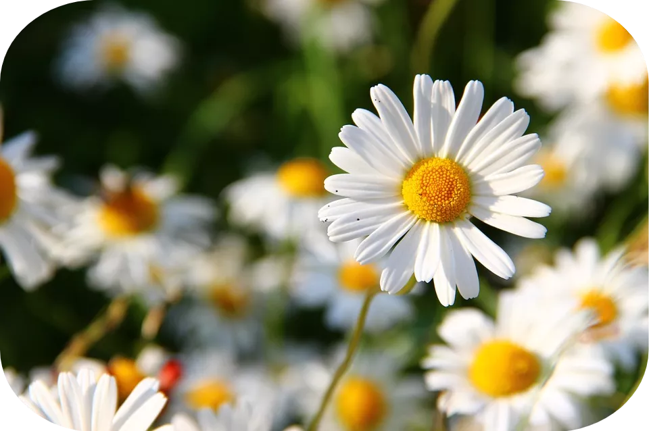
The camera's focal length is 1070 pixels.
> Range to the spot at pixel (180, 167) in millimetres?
331 millimetres
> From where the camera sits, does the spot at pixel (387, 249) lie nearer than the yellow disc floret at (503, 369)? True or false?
true
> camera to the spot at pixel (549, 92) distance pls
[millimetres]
320 millimetres
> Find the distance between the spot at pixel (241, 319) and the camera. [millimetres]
319 millimetres
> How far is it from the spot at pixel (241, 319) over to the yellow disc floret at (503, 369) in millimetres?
115 millimetres
